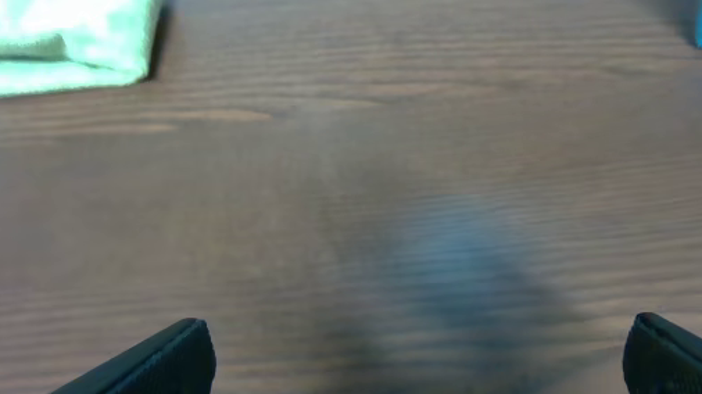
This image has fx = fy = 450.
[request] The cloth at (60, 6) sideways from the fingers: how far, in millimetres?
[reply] Left by 251 millimetres.
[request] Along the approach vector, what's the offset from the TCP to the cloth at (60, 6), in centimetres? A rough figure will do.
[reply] 27 centimetres.
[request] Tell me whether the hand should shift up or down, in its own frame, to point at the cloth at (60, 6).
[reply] Up.
